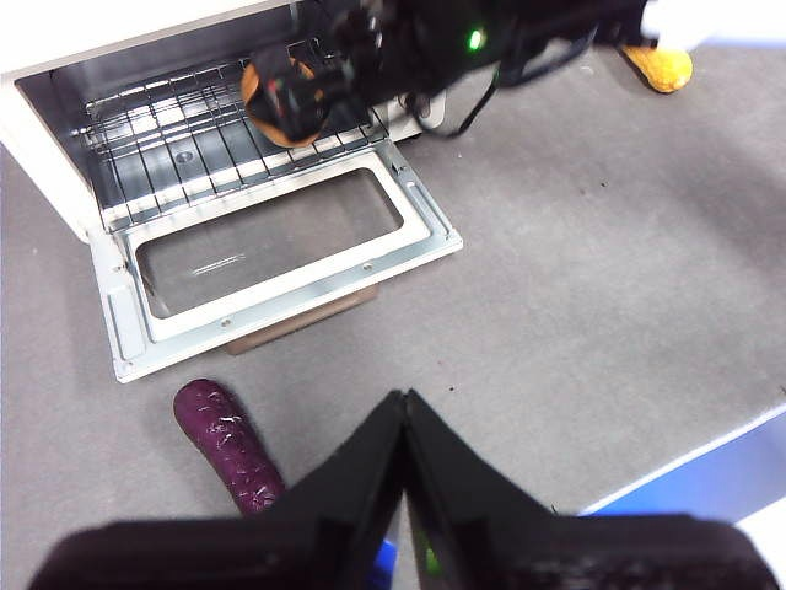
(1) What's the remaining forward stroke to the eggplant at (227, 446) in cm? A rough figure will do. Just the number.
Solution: 23
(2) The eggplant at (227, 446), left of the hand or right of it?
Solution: left
